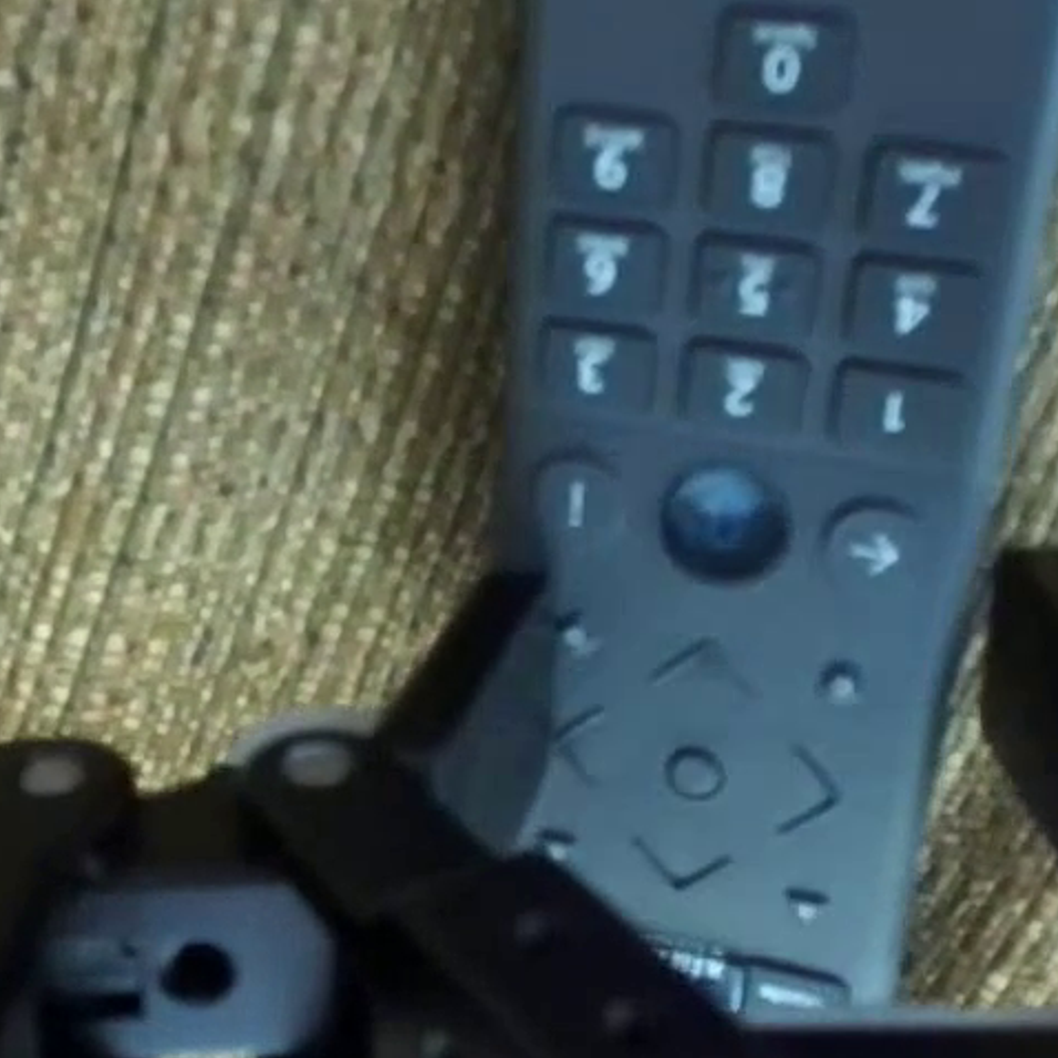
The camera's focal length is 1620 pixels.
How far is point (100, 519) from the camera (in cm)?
15.8
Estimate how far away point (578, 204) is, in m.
0.141
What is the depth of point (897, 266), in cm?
13.7
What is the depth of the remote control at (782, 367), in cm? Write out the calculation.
Actual size: about 4.5 cm
Edges: (509, 329), (1018, 400)
Size in the image = sqrt((1018 - 509)^2 + (400 - 329)^2) = 514 px
Depth = focal length * actual size / size in the image = 1620 * 4.5 / 514 = 14.2 cm
